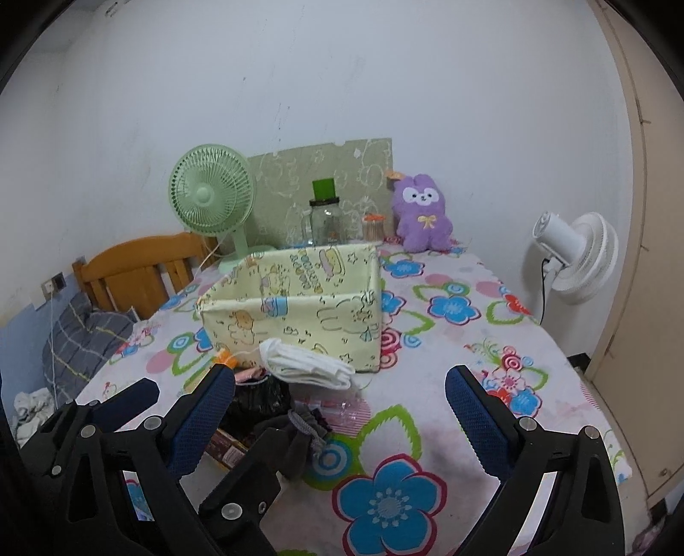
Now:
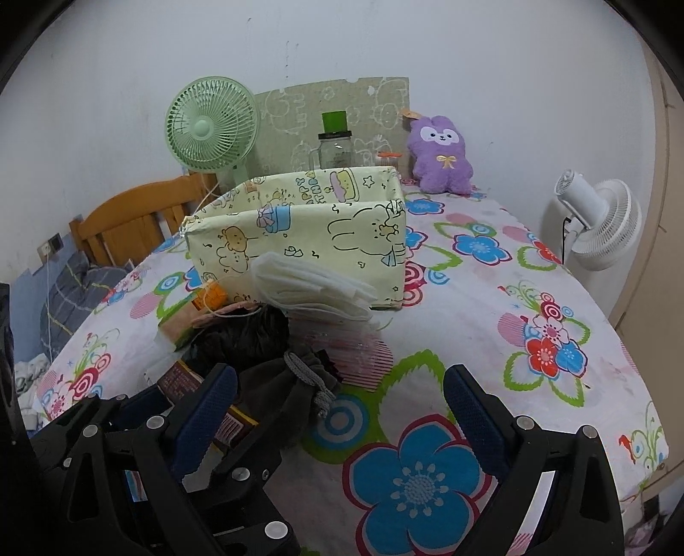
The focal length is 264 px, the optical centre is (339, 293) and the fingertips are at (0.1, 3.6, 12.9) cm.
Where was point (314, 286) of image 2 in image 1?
[307, 367]
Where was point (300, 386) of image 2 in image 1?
[300, 435]
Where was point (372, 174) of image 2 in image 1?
[356, 251]
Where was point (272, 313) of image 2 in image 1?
[277, 382]
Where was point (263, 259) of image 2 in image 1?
[270, 346]
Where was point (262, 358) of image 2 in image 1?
[271, 415]
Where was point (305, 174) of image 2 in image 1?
[298, 251]
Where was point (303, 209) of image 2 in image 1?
[297, 300]
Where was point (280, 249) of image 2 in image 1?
[280, 329]
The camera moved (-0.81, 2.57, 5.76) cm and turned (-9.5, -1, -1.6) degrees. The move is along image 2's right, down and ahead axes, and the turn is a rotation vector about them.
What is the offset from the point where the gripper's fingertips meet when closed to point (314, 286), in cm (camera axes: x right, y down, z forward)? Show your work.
Match in image 1: (307, 367)
Lens distortion: small
Without the rotation = (307, 367) rotated by (9.5, 1, 1.6) degrees = (311, 321)
Disparity in y = 321 − 286 = 35 px
Pixels from centre = 321 − 293 = 28 px
Depth = (focal length × move down − pixels from centre × move ahead) / disparity = (264 × 2.57 − 28 × 5.76) / 35 = (678.48 − 161.28) / 35 = 517.2 / 35 = 14.8 cm
Right of the camera = (x − centre x) × depth / focal length = (314 − 339) × 14.8 / 264 = -1.4 cm
Down from the camera = (y − centre y) × depth / focal length = (286 − 293) × 14.8 / 264 = -0.4 cm
From the fingertips = (right, down, depth) − fingertips = (-1.4, -0.4, 14.8) − (0.1, 3.6, 12.9) = (-1.5, -4.0, 1.9) cm
If I closed now, would that point be between the fingertips? no
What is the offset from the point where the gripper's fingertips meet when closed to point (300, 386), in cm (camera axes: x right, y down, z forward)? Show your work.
Match in image 1: (300, 435)
Lens distortion: too large to triangulate
Estimated depth ≈ 13.7 cm
Right of the camera ≈ -2.1 cm
Down from the camera ≈ 5.1 cm
From the fingertips = (right, down, depth) − fingertips = (-2.1, 5.1, 13.7) − (0.1, 3.6, 12.9) = (-2.2, 1.5, 0.8) cm
If I closed now, would that point be between the fingertips? maybe
